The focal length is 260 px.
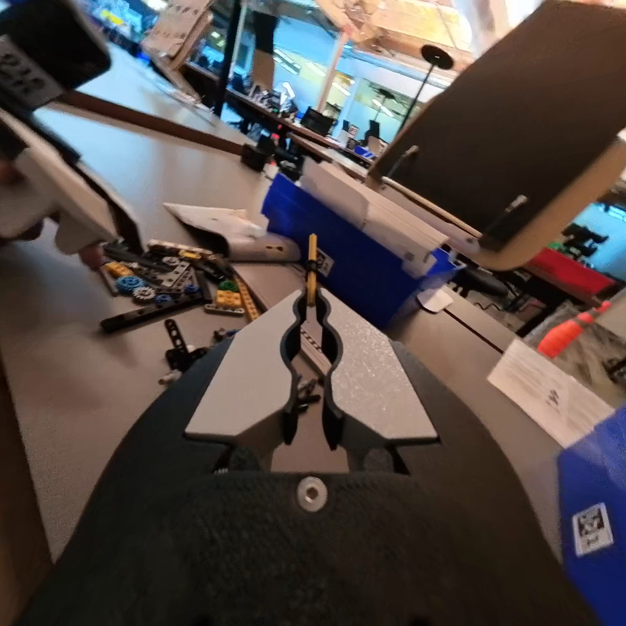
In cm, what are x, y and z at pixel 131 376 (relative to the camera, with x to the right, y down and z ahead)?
(-12.7, 4.4, 18.4)

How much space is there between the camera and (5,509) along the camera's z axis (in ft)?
0.389

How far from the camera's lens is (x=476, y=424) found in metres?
0.067

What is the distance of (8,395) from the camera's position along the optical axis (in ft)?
0.497

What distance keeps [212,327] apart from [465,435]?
0.229 m

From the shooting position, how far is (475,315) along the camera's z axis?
0.593 m

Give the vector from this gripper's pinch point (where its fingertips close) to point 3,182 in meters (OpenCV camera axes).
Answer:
(-0.193, -0.067, 0.011)

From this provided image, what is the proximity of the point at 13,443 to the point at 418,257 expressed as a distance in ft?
1.133

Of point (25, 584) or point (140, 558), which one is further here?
point (25, 584)

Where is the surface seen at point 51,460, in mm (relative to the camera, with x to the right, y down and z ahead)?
(-135, 76, 135)

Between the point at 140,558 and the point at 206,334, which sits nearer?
the point at 140,558

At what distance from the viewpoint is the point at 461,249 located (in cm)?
42.9

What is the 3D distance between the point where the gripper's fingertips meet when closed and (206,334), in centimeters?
13.5

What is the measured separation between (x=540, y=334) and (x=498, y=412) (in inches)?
80.87

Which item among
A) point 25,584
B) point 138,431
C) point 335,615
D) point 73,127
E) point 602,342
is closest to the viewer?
point 335,615

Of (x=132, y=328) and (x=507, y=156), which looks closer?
(x=132, y=328)

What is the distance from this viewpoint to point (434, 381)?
7.9cm

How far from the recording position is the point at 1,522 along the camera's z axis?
0.115 m

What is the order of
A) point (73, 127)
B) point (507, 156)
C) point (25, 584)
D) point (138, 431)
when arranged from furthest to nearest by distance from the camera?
1. point (73, 127)
2. point (507, 156)
3. point (25, 584)
4. point (138, 431)

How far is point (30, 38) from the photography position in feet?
0.591

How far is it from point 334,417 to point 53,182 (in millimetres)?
208

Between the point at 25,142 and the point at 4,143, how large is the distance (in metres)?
0.010

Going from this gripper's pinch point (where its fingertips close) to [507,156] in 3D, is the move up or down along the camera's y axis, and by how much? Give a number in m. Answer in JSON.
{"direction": "up", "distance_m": 0.235}

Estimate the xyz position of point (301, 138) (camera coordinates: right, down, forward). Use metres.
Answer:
(-0.094, -1.463, 2.205)

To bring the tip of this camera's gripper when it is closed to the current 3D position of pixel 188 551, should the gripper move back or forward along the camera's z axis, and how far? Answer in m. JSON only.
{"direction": "back", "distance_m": 0.110}

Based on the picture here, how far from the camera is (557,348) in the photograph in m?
2.382

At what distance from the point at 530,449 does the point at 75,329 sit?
46.2 centimetres
